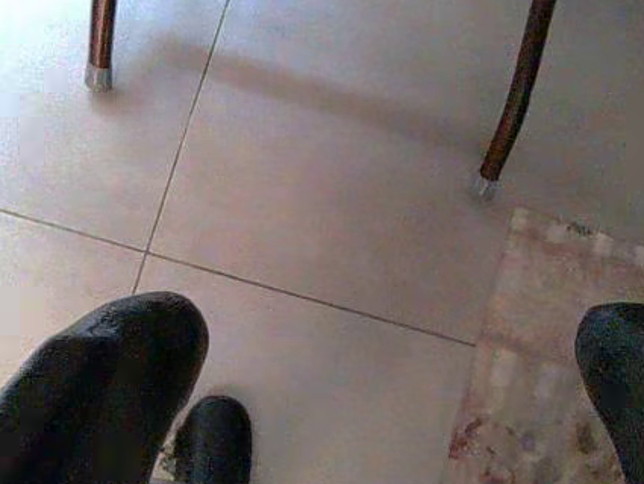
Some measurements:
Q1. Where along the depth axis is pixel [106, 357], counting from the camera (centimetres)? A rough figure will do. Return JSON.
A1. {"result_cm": 7}

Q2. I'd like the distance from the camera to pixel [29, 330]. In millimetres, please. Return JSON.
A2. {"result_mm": 594}

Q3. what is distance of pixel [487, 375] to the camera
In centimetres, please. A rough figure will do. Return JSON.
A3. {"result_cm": 64}

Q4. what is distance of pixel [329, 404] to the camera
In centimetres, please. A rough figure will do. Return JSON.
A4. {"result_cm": 62}

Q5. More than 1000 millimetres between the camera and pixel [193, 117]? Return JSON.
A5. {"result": false}

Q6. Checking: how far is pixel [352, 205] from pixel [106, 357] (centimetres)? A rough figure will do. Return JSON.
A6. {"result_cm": 57}

